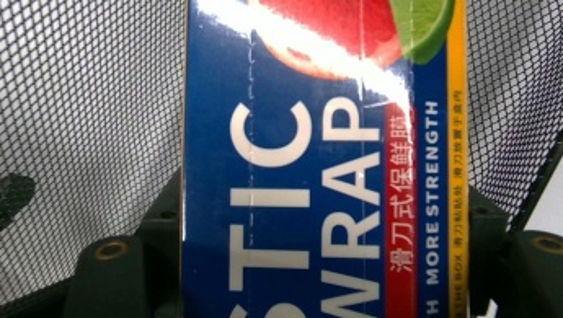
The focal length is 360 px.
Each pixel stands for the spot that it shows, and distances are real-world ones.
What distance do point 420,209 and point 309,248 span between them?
22mm

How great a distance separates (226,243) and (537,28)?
0.19 meters

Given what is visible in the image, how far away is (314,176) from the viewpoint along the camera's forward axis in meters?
0.07

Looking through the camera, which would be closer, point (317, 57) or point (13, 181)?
point (317, 57)

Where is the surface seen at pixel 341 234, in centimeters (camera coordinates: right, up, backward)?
(1.1, -1.4, -6.7)

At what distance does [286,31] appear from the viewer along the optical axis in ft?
0.23

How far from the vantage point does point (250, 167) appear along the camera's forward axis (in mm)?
69

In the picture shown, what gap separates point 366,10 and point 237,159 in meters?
0.04

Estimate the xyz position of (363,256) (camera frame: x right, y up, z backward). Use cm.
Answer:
(1.5, -1.8, -6.7)

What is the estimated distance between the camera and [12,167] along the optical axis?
9.30 inches

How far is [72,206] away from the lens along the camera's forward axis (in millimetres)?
229

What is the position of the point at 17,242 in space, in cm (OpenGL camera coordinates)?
(-17.6, -5.6, -23.4)

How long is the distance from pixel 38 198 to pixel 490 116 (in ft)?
0.90

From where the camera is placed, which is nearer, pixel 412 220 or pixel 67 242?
pixel 412 220

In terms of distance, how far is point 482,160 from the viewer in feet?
0.58

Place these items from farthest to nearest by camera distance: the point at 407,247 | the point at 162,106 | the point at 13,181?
1. the point at 162,106
2. the point at 13,181
3. the point at 407,247

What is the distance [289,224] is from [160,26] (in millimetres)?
193

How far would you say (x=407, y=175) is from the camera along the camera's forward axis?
2.66 inches

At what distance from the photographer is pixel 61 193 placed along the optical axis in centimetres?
23.0

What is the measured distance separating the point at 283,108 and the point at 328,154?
12 mm

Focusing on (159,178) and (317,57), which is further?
(159,178)

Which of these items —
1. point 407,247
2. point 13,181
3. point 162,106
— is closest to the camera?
point 407,247

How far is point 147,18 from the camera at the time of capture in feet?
0.72
